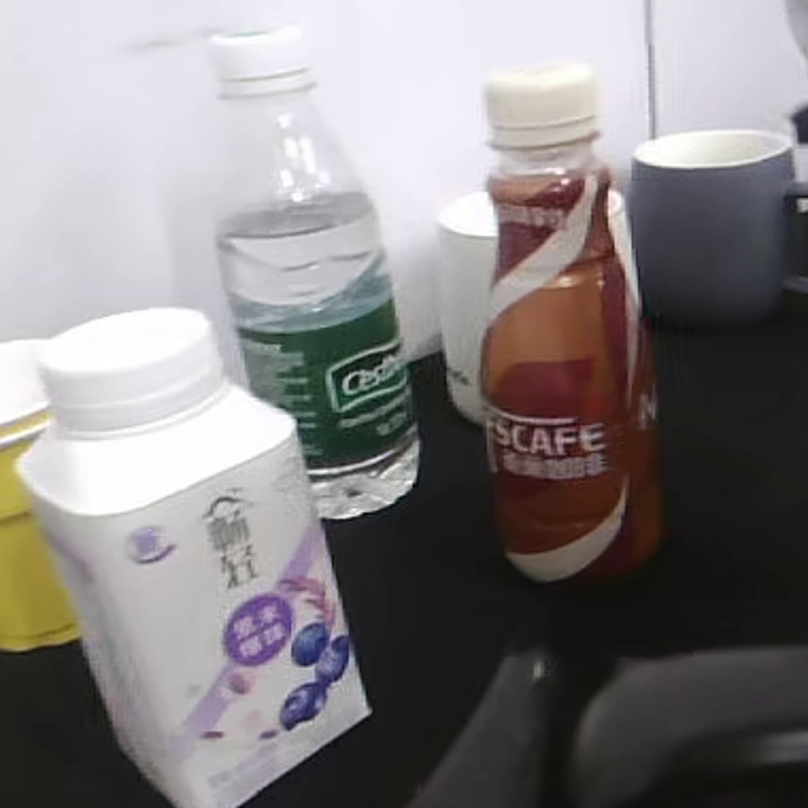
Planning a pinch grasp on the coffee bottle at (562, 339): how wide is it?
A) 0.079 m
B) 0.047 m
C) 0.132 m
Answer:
B
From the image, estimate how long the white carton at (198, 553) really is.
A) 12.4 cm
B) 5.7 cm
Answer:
A
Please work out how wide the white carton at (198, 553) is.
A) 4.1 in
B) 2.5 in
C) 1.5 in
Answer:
B
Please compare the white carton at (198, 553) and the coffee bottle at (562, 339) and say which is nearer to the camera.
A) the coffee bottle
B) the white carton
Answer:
B
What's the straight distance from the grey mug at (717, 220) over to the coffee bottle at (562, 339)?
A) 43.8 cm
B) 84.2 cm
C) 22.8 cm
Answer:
C
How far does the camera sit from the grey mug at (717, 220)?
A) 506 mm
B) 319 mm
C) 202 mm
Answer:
A
